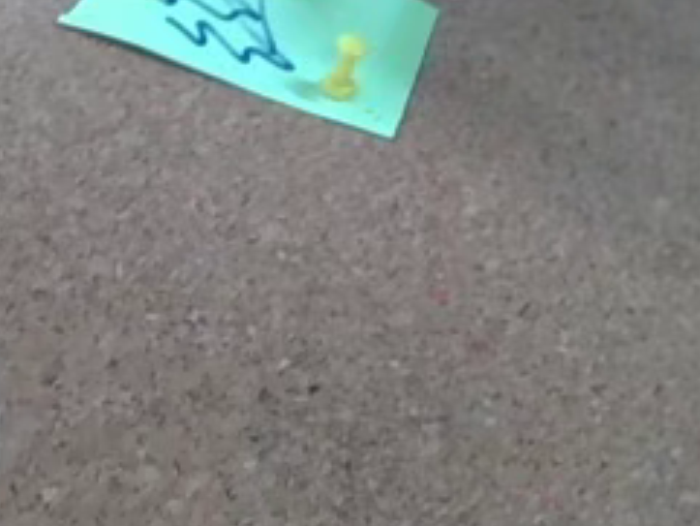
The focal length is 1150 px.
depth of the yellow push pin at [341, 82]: 0.25m.
